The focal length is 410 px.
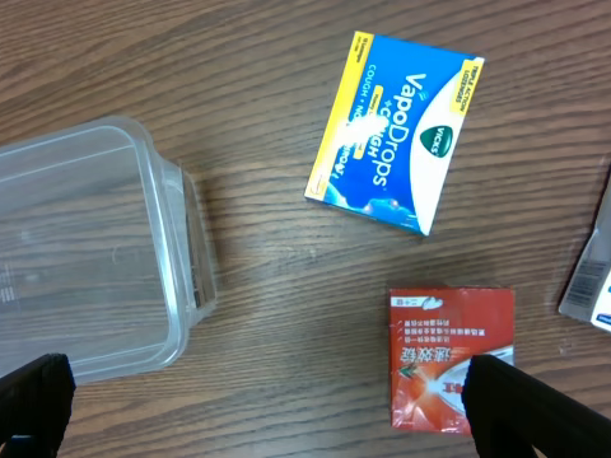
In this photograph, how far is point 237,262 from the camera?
30.0 cm

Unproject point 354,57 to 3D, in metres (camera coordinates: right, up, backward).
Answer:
(0.031, 0.110, -0.268)

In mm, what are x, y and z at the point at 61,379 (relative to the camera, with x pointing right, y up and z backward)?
(-55, -34, -88)

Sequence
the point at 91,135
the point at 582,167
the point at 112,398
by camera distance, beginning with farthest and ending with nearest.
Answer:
the point at 112,398 → the point at 582,167 → the point at 91,135

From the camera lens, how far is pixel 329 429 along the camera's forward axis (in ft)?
0.959

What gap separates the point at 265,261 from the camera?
0.298m

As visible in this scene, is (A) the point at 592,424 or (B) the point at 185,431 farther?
(B) the point at 185,431

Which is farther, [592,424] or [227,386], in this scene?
[227,386]

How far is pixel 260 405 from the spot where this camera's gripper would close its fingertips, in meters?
0.224

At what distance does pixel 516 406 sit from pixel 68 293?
0.325m

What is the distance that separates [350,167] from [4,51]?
307mm

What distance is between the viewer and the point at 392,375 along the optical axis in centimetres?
26.0

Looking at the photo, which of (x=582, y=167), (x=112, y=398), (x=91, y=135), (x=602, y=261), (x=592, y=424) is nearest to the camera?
(x=592, y=424)

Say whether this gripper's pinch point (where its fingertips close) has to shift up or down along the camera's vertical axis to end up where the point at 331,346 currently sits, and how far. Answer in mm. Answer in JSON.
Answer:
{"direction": "down", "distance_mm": 48}

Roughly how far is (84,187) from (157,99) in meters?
0.090

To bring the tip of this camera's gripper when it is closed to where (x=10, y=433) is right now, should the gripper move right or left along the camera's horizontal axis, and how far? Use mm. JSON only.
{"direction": "left", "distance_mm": 45}

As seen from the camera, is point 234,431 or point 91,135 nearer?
point 91,135

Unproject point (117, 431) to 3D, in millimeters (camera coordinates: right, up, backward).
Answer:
(-145, -157, -305)

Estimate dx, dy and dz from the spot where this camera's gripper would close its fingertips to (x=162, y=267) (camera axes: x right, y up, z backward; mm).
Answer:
(-63, 15, -109)

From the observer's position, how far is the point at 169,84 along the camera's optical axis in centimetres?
30.7

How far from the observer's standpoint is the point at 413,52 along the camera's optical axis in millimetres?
264

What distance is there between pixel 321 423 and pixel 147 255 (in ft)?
0.579

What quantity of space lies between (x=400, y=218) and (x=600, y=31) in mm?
178

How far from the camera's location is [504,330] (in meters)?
0.255

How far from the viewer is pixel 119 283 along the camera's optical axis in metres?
0.307

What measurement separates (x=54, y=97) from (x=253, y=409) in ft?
0.956

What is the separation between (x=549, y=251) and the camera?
28.3cm
